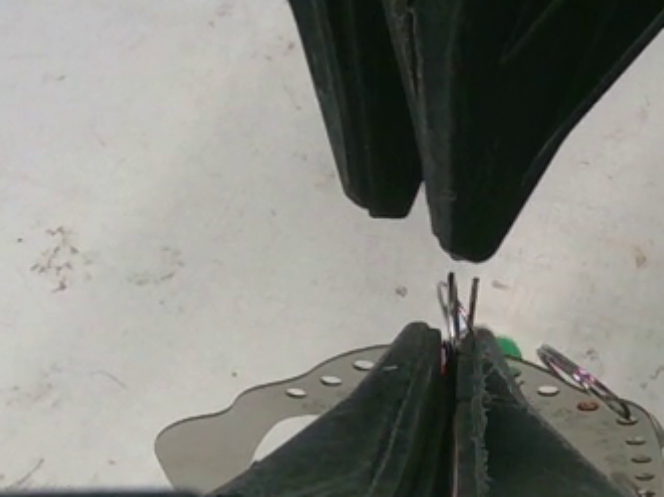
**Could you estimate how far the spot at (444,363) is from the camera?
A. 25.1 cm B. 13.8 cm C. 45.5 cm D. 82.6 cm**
B.

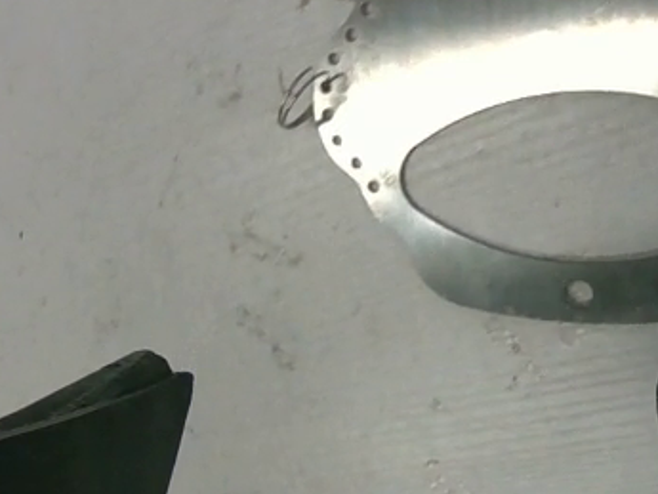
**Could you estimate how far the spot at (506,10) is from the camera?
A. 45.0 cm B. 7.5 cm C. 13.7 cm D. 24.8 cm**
D.

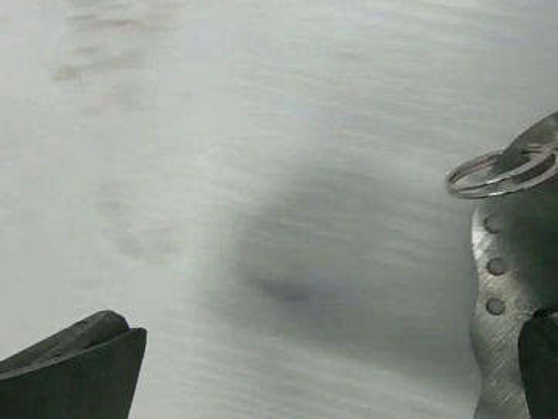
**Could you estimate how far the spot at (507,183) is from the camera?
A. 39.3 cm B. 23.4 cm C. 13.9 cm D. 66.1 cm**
C.

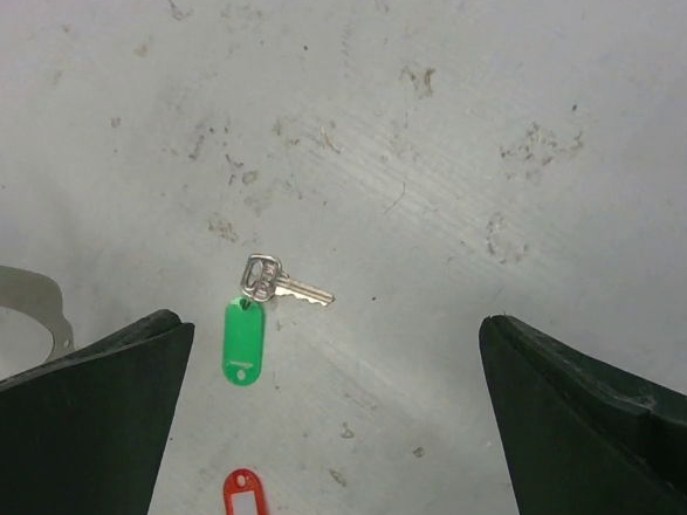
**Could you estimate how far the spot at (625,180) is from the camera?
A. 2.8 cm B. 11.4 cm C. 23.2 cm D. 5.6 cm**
C.

